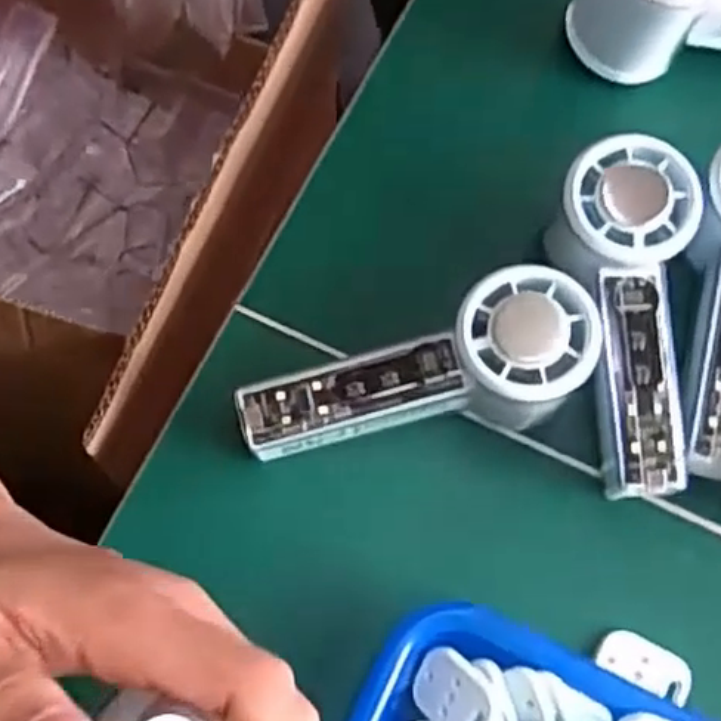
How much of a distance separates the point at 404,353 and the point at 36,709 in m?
0.228

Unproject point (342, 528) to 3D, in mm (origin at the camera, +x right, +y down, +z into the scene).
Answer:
(-9, 83, 453)

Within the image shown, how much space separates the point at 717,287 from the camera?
1.353 ft

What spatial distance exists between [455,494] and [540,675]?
11.0 cm

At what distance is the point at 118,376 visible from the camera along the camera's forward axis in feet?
1.424

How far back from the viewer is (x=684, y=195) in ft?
1.324

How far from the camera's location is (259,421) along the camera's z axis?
0.395m

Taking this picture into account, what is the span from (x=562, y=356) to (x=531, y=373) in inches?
0.56

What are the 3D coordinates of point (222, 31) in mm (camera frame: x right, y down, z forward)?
(-95, -225, 659)

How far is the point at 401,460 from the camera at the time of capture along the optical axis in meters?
0.446

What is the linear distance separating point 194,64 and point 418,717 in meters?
0.539

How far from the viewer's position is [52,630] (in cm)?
23.5

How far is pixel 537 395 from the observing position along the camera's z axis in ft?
1.229

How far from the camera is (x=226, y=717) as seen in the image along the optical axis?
0.222 metres

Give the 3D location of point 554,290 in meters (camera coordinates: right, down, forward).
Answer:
(0.080, -0.028, 0.386)

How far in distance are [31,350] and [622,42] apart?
1.076 ft

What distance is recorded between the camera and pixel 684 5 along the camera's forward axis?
43.6cm
